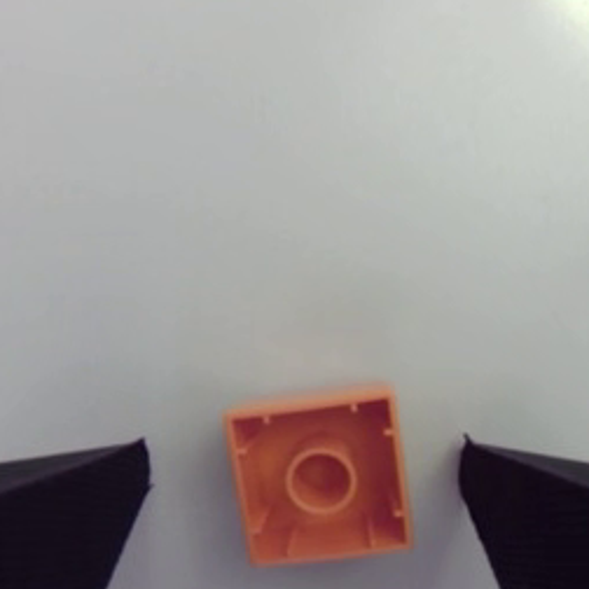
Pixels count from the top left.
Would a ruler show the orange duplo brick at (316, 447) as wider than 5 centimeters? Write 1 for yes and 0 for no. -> 0
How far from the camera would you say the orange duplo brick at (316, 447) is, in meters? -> ~0.094 meters
